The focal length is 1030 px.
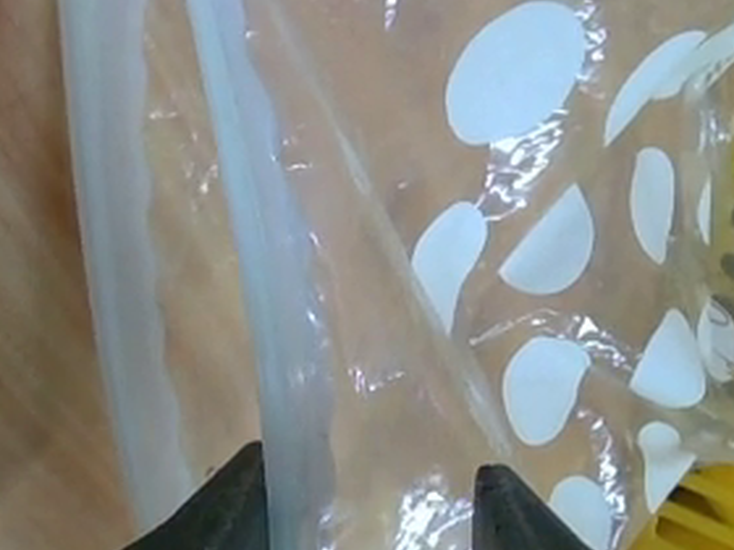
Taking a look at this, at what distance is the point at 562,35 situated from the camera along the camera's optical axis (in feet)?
0.671

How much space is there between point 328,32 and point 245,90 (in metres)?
0.020

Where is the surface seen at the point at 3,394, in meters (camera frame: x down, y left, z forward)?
(0.016, 0.048, 0.136)

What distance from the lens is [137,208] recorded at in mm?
147

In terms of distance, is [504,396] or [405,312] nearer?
[405,312]

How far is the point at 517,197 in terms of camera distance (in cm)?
21.4

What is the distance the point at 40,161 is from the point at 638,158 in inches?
6.13

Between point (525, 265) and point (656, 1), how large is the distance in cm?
6.3

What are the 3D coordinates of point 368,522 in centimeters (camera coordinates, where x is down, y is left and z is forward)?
(4.5, 0.0, 18.2)

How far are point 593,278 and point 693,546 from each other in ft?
0.556

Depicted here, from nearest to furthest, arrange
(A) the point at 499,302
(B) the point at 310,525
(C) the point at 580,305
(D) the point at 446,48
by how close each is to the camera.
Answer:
(B) the point at 310,525 → (D) the point at 446,48 → (A) the point at 499,302 → (C) the point at 580,305

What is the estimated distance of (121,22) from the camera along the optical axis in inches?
5.38

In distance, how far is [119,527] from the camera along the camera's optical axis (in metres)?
0.161

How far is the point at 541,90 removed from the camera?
20.6 centimetres

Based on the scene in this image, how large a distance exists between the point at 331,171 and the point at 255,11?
30 millimetres

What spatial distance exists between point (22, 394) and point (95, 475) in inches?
0.85

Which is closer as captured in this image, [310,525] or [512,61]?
[310,525]

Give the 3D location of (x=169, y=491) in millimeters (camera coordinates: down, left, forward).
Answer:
(36, 32, 167)

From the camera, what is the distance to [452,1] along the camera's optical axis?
7.14 inches

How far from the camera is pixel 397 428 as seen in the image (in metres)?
0.191

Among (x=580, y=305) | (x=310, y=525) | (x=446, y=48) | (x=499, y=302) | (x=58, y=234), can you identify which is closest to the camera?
(x=58, y=234)

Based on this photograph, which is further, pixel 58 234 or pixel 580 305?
pixel 580 305

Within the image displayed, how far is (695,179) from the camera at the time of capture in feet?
0.940
